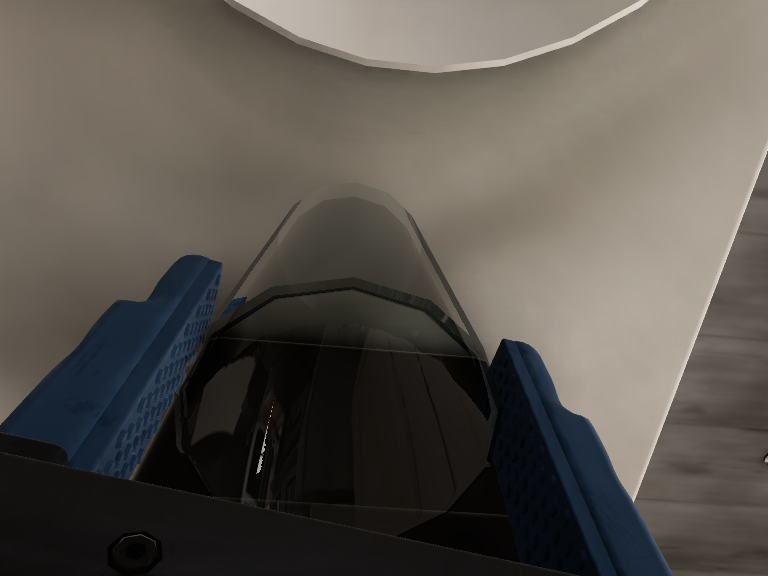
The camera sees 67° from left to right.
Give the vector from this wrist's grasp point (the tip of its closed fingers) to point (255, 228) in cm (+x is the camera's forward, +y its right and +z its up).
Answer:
(6.7, -4.1, 3.4)

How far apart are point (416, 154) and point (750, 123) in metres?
0.12

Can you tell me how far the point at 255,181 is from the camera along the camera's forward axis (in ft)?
0.69

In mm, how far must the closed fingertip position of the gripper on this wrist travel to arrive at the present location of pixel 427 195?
81

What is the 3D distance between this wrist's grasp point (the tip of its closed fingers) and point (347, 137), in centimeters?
8.5

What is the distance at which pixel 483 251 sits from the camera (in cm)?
22.5

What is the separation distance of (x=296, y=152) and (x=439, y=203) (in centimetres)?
5.5

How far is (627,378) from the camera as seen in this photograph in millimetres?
251

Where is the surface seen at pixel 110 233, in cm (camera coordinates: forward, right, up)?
(21.9, -10.3, 2.1)

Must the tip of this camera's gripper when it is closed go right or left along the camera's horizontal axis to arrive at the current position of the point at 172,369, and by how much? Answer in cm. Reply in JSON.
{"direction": "left", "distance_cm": 3.3}

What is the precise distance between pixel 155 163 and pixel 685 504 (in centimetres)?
165.8

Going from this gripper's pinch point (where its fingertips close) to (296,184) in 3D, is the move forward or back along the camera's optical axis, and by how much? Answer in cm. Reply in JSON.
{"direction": "forward", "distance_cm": 6.1}

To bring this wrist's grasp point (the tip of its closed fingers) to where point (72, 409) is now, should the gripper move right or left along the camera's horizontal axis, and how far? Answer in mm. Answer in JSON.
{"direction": "left", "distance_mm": 38}

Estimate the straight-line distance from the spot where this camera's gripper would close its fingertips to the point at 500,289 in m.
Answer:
0.10

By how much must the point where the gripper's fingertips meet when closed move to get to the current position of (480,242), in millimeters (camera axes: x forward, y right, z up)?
(71, 44, 29)

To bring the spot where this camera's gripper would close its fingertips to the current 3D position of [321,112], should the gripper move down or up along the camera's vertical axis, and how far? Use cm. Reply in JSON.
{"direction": "up", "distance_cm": 7.3}

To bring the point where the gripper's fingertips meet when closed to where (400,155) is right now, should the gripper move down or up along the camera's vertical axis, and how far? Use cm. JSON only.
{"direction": "up", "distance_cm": 5.9}

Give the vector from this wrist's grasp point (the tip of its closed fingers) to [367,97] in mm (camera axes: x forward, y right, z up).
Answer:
(48, 1, 77)

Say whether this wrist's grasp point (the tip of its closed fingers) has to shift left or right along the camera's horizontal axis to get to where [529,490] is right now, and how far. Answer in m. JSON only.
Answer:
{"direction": "right", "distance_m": 0.036}

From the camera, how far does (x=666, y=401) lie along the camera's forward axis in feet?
0.84
